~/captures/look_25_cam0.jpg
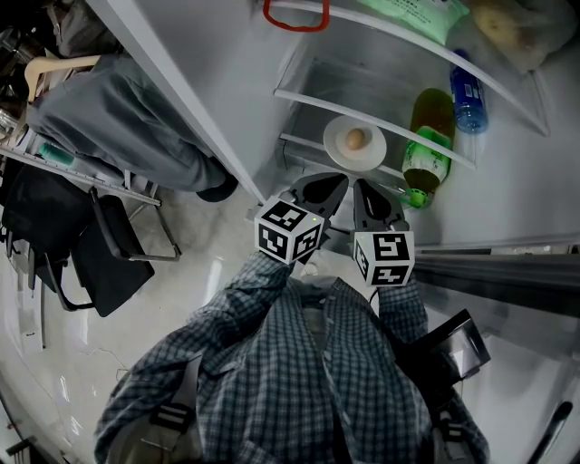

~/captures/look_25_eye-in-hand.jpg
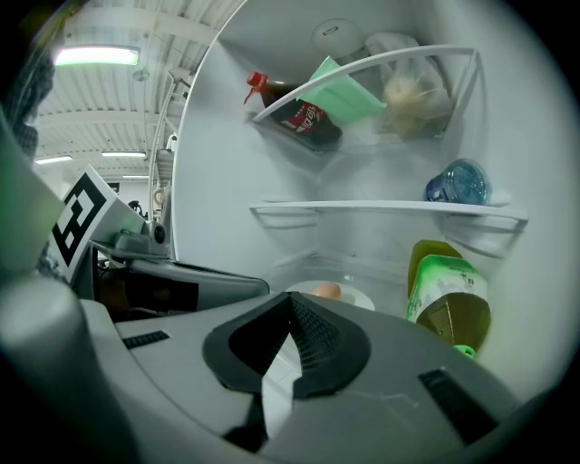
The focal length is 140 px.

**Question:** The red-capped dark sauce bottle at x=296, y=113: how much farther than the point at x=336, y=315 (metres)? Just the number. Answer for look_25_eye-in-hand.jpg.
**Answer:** 0.175

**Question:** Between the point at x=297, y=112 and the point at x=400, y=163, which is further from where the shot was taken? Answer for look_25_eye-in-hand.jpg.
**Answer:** point at x=400, y=163

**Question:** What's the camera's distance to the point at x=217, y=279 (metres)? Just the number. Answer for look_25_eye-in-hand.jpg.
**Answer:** 0.080

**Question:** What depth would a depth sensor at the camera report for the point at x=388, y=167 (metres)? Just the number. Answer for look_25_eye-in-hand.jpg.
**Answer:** 0.321

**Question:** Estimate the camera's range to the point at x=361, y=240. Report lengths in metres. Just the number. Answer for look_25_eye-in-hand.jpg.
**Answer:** 0.400

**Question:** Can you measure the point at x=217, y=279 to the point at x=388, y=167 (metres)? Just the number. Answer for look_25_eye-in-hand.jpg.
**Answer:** 0.455

